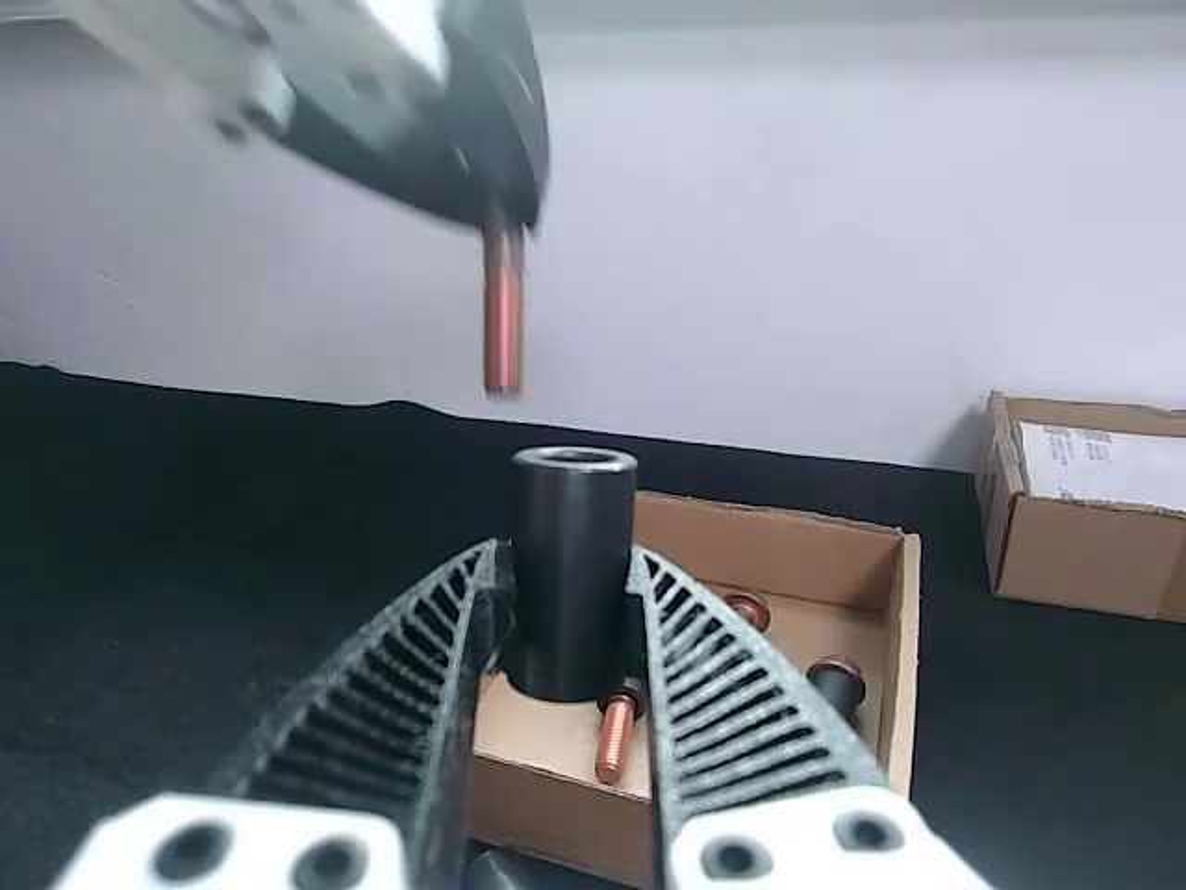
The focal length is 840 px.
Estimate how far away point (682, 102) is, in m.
0.419
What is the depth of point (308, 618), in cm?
35.9
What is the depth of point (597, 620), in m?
0.123
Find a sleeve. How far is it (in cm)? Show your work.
Pixel: (573, 555)
Edges: (515, 570), (627, 578)
Span in pixels = √((627 - 515)² + (578 - 570)²) = 112 px
Real span ≈ 1.7 cm
Depth = focal length × real span / span in pixels = 840 × 1.7 / 112 = 12.8 cm
